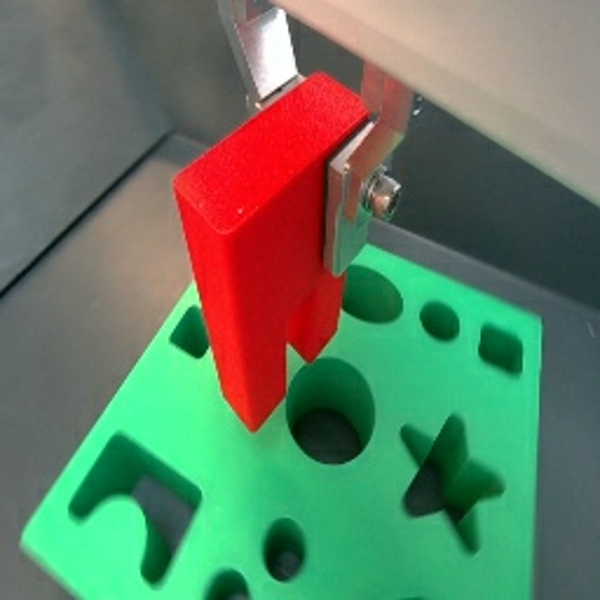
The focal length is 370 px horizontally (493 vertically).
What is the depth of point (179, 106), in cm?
43.2
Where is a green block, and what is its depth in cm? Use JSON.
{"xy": [420, 418], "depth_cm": 21.2}
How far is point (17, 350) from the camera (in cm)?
29.4
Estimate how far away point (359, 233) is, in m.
0.13
